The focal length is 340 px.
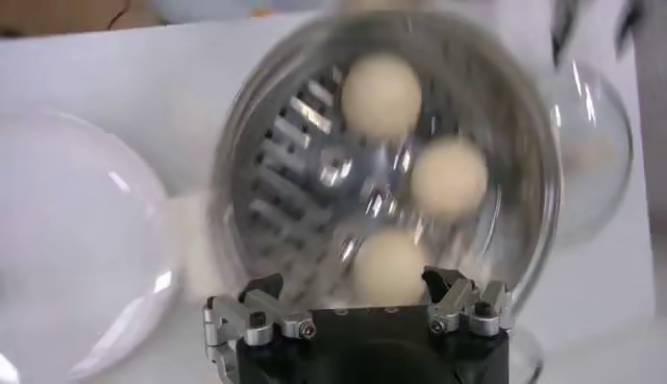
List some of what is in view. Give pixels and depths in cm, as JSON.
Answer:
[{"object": "steamer", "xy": [261, 157], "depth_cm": 31.1}]

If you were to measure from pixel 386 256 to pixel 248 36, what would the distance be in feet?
1.078

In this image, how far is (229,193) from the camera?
0.865 feet

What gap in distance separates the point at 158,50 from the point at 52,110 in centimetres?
13.4

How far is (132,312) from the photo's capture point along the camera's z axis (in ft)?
1.399

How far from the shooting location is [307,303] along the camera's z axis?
334 mm

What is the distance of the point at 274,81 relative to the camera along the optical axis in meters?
0.294

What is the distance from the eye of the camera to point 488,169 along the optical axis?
0.366 meters

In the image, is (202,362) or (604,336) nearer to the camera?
(202,362)

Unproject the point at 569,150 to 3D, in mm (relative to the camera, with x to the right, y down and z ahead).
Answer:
(380, -77, 554)

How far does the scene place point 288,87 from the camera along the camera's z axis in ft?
1.006

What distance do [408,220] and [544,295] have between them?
389mm

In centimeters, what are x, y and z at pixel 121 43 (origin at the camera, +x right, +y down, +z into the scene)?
(-25.3, -18.2, 39.9)

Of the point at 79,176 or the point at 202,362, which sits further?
the point at 202,362

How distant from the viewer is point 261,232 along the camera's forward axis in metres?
0.317

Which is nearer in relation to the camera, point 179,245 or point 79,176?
point 179,245

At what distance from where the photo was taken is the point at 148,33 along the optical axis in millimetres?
406

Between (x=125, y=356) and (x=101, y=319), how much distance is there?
0.183 ft
